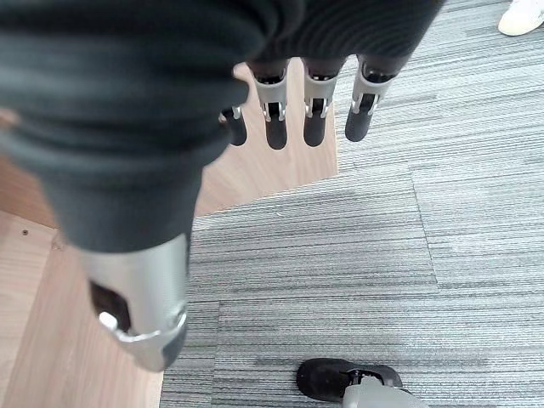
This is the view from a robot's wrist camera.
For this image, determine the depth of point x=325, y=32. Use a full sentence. The distance between the lens and point x=325, y=32 is 7.3 cm.
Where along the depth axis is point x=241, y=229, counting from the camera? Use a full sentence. Point x=241, y=229 has a depth from the camera of 63.6 cm.
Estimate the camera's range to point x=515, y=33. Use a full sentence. Point x=515, y=33 lies at roughly 70.1 cm from the camera.
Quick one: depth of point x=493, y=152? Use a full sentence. From the viewpoint of this photo, point x=493, y=152 is 57.5 cm away.
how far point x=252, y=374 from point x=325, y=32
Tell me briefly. Straight-line distance, point x=252, y=374 to point x=325, y=32: 55.3 cm.
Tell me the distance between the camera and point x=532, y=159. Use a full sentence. The camera is separated from point x=532, y=159 by 54.9 cm.
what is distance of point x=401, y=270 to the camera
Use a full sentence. The distance between the lens and point x=401, y=270 is 51.7 cm.
